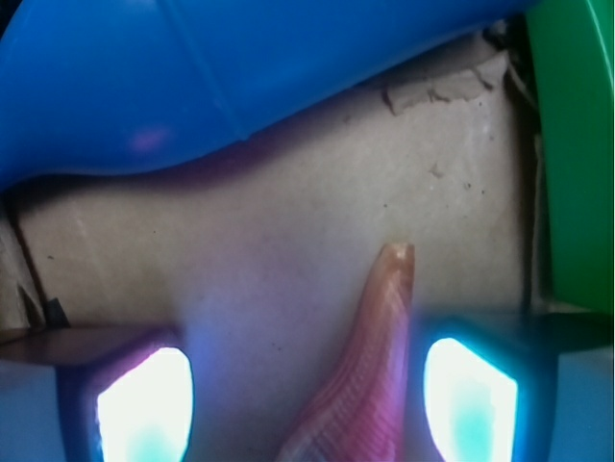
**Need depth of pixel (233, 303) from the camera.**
Around 0.086 m.

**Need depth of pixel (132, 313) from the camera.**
Around 0.084 m.

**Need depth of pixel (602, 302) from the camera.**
Around 0.070 m.

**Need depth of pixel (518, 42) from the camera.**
Around 0.083 m.

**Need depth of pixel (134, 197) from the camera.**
Around 0.082 m.

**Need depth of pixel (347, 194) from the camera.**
Around 0.087 m.

